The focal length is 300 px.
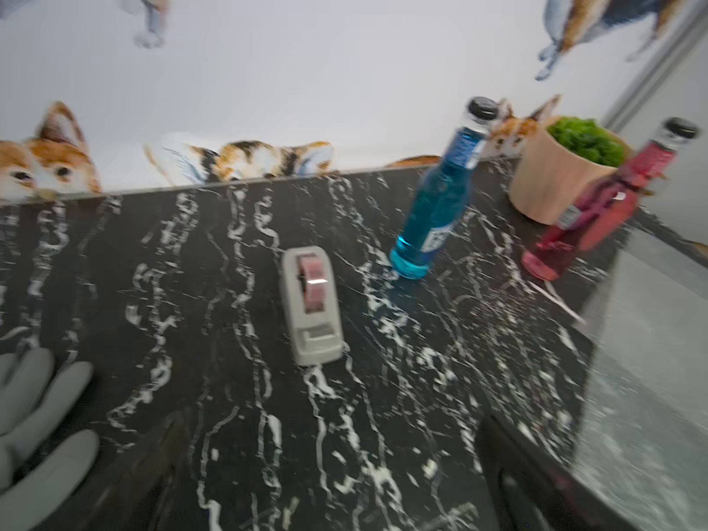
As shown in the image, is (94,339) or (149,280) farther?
(149,280)

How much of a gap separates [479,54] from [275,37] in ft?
1.07

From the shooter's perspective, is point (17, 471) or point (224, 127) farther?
point (224, 127)

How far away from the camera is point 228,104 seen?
0.40m

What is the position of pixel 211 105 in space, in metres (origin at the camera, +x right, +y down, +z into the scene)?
(-0.198, -0.208, 0.397)

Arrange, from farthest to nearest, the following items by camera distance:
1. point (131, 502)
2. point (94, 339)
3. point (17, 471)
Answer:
point (94, 339)
point (17, 471)
point (131, 502)

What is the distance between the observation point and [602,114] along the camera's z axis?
697mm

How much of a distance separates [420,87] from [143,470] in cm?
55.1

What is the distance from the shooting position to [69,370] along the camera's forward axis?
255mm

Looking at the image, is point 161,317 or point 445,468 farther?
point 161,317

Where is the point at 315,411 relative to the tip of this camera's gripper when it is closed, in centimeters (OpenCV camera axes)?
(-3.3, 8.6, 19.7)

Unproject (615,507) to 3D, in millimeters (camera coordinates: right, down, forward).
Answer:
(242, 210, 297)

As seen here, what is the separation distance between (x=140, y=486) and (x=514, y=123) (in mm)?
744

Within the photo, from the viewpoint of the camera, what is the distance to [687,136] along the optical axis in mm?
295

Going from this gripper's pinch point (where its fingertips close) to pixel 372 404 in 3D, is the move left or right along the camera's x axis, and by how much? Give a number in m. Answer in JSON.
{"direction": "right", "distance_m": 0.024}

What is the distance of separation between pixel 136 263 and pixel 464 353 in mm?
407

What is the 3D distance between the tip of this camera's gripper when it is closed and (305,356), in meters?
0.21

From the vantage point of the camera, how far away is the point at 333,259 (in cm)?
40.6

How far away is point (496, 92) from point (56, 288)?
712 millimetres

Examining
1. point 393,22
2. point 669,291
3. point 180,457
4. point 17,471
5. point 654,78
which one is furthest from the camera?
point 654,78

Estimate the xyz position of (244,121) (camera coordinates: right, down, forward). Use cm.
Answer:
(-16.4, -20.0, 42.9)

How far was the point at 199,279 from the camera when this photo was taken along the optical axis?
0.35 meters

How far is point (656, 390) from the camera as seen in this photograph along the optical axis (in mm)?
378

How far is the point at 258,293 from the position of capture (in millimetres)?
355

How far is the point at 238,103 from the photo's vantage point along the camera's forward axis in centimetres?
40.7

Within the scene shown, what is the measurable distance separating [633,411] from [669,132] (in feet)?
0.92

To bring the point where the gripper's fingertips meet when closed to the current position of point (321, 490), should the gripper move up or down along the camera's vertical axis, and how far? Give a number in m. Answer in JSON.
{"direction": "down", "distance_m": 0.133}
